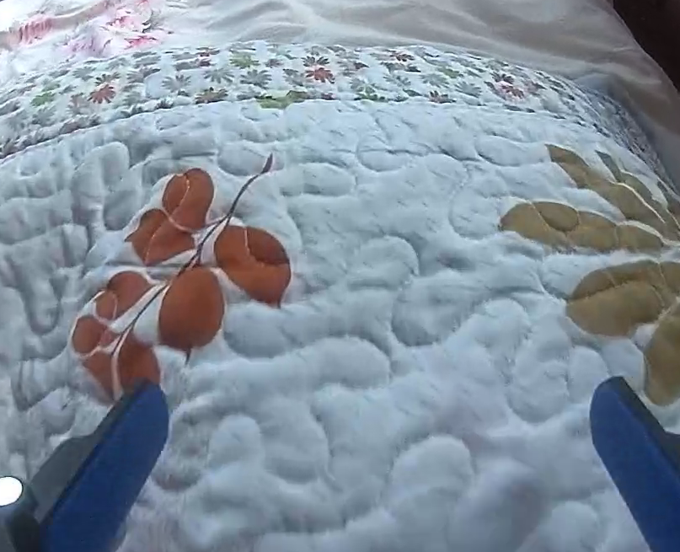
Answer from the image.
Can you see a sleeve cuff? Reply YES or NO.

NO

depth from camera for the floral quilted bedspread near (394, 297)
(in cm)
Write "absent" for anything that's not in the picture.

I'd estimate 15.1 centimeters.

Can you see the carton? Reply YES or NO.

NO

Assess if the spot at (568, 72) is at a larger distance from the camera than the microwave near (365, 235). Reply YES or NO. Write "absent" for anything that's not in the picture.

absent

